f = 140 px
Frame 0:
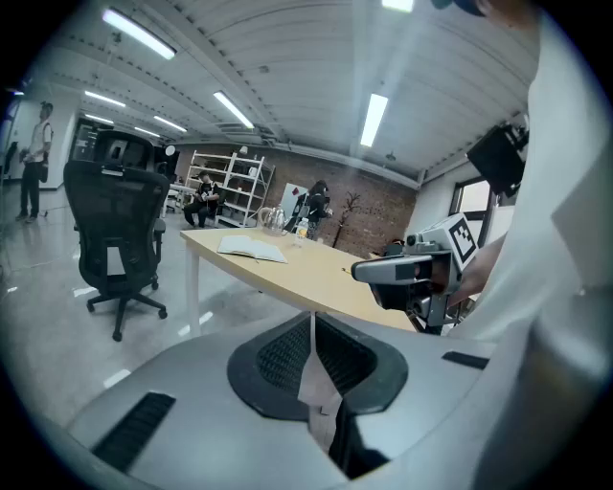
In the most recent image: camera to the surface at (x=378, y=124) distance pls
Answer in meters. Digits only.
1.58
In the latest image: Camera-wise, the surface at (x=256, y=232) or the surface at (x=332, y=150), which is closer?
surface at (x=256, y=232)
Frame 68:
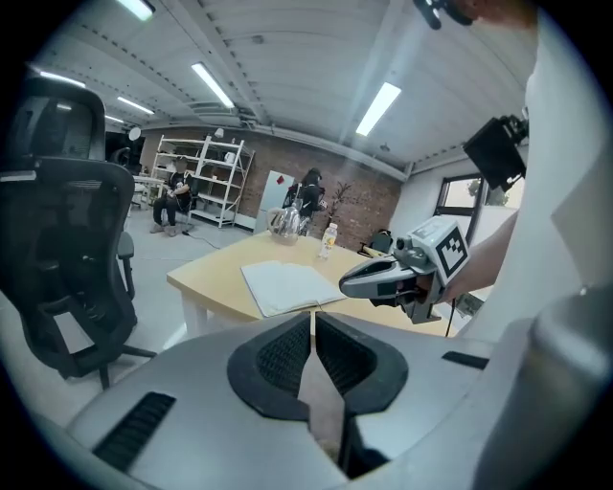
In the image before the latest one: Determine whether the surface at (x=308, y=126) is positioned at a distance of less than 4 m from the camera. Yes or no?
Yes
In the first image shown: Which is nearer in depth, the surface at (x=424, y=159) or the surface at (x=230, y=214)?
surface at (x=424, y=159)
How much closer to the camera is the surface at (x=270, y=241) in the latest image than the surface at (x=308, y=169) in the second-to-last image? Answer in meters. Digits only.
2.84
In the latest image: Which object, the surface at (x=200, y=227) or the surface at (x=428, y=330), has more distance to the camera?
surface at (x=200, y=227)
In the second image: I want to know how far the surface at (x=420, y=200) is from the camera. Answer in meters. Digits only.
2.58
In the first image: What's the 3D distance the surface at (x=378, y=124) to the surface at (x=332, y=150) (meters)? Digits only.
2.06
